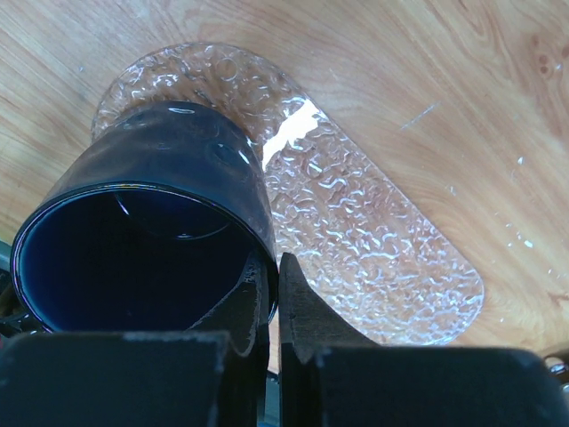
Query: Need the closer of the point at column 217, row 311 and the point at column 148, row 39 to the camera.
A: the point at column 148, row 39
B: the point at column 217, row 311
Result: B
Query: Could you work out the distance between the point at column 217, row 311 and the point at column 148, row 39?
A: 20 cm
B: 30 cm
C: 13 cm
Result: C
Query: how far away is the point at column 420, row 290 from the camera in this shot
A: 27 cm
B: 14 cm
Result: A
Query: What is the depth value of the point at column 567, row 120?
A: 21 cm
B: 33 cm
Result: A
